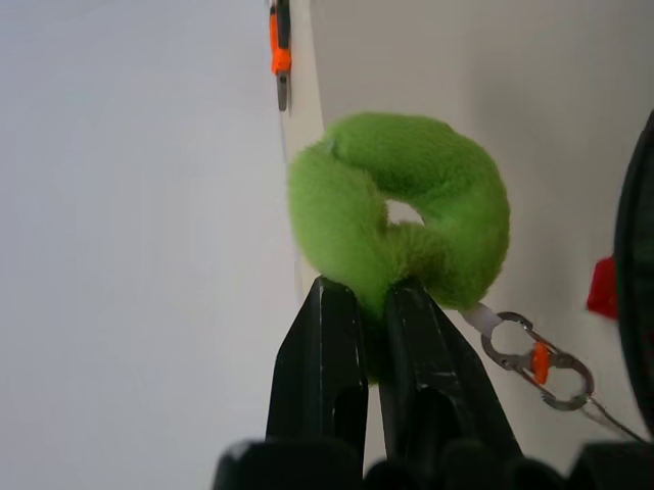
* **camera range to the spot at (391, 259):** 3.2in.
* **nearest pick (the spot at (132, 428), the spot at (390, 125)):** The spot at (390, 125).
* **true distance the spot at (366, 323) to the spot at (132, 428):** 24.1in.
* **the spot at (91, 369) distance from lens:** 21.9in.
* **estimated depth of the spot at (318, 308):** 2.9in.
